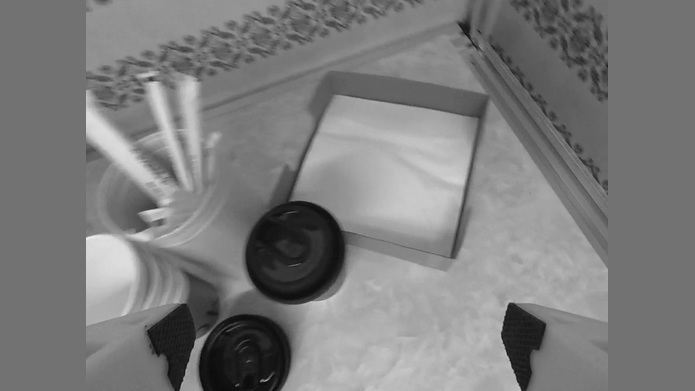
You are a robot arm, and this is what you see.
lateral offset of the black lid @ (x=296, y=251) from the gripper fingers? 4.2 cm to the left.
